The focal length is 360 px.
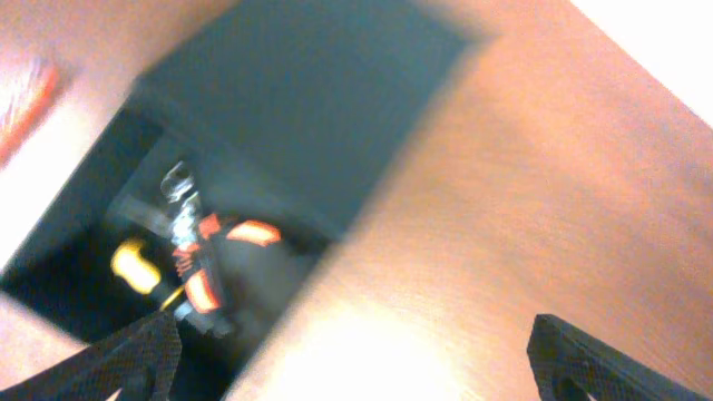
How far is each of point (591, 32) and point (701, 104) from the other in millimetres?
146

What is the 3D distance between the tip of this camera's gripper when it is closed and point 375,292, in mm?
283

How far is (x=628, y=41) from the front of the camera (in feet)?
1.257

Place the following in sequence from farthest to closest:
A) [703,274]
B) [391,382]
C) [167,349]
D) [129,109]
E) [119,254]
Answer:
[703,274] > [391,382] > [119,254] > [129,109] > [167,349]

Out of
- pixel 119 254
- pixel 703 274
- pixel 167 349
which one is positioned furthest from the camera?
pixel 703 274

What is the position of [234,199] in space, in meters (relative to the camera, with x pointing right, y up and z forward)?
(-0.117, -0.001, 0.355)

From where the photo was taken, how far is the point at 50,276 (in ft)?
1.024

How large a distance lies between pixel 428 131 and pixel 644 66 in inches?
9.80

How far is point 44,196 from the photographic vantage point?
0.343 metres

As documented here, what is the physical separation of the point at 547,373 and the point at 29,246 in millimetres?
351

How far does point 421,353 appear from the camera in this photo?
375mm

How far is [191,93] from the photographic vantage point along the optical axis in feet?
0.925

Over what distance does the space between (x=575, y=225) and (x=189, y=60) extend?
0.407m

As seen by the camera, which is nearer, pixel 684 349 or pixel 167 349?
pixel 167 349

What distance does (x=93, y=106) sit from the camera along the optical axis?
0.344 metres

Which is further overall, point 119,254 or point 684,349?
point 684,349

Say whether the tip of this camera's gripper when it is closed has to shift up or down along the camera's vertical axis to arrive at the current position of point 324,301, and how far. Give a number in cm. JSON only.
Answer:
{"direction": "down", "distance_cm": 6.9}

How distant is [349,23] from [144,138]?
0.225 metres

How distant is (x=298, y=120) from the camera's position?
30.6cm

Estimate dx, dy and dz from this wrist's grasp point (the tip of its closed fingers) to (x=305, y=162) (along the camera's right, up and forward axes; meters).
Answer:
(-0.038, 0.065, 0.199)

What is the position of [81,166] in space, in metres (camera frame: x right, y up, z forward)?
(-0.207, 0.025, 0.273)

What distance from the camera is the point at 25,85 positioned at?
339 millimetres

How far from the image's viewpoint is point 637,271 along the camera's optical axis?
1.284 feet

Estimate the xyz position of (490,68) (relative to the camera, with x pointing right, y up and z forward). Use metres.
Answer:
(0.143, 0.135, 0.373)

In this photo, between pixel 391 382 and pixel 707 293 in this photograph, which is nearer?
pixel 391 382

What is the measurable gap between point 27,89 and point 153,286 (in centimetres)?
22.3

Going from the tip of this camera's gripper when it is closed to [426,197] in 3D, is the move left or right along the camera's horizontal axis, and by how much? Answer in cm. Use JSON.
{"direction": "right", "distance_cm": 7.5}
